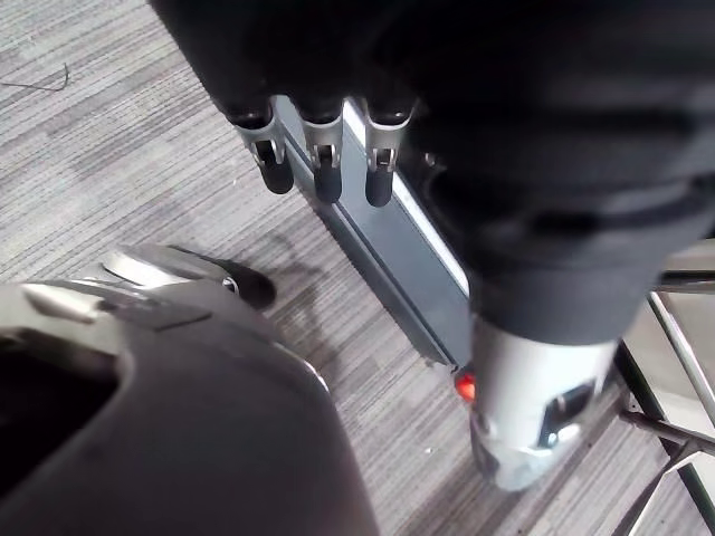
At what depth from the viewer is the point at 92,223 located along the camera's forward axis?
50.8cm

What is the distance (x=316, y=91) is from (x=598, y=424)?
0.917 metres

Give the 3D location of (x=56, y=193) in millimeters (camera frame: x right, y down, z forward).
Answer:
(-458, -125, 496)

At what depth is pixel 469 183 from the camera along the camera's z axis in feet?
0.217

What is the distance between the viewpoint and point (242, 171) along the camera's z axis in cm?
56.2

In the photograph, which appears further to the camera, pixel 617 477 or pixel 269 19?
pixel 617 477

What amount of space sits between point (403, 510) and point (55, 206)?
0.758 meters

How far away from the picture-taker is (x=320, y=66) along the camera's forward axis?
0.074 m

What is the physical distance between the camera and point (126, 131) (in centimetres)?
52.0

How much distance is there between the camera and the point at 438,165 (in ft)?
0.235

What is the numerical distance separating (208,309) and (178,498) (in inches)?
4.56

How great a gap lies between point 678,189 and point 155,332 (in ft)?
0.500

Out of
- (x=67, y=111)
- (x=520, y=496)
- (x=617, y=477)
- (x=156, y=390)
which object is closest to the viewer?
(x=156, y=390)

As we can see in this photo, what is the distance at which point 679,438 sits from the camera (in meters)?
0.647

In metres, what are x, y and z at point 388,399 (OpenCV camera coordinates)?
(0.038, 0.222, 0.619)

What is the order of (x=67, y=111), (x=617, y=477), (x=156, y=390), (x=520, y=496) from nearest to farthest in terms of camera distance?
1. (x=156, y=390)
2. (x=67, y=111)
3. (x=520, y=496)
4. (x=617, y=477)

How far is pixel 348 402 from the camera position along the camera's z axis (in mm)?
599

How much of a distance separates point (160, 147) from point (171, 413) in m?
0.566

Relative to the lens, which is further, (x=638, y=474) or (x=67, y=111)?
(x=638, y=474)

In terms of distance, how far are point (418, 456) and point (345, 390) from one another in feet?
0.626

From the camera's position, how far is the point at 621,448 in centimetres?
76.4

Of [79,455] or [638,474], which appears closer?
[79,455]

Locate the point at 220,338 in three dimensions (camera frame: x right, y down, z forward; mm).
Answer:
(-63, 26, 146)
